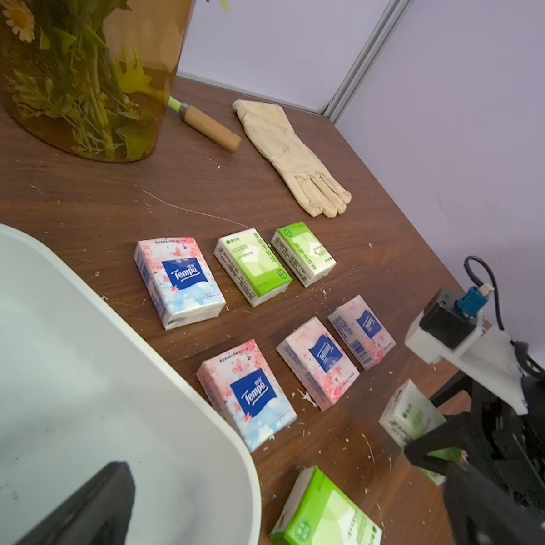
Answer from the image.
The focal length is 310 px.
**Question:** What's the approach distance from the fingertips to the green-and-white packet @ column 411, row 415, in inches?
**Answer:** 5.6 inches

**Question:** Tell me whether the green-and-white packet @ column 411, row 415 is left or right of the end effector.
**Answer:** right

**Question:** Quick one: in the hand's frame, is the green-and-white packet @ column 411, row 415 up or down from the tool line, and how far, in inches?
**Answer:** 5.1 inches down

